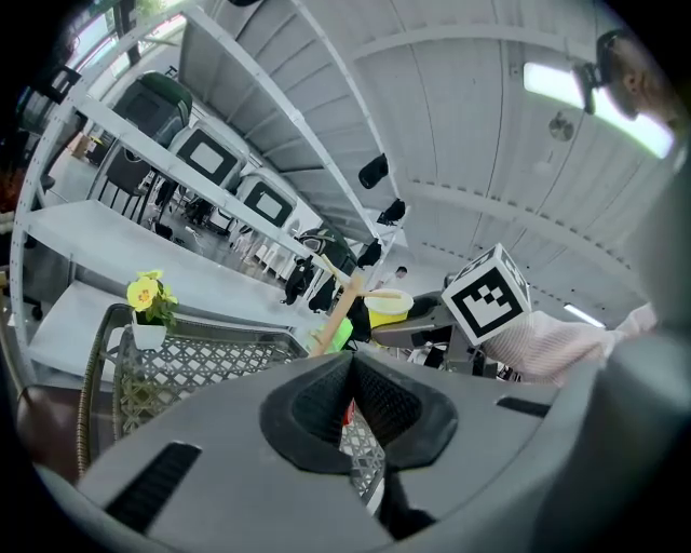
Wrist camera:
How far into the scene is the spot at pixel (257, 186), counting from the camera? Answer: ~62.3cm.
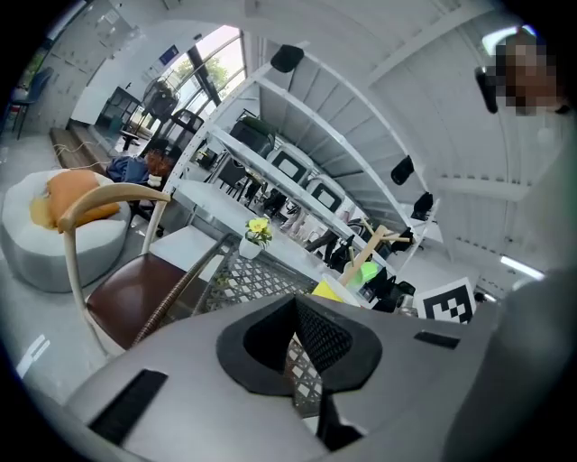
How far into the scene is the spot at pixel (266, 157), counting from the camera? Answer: ~87.4cm.
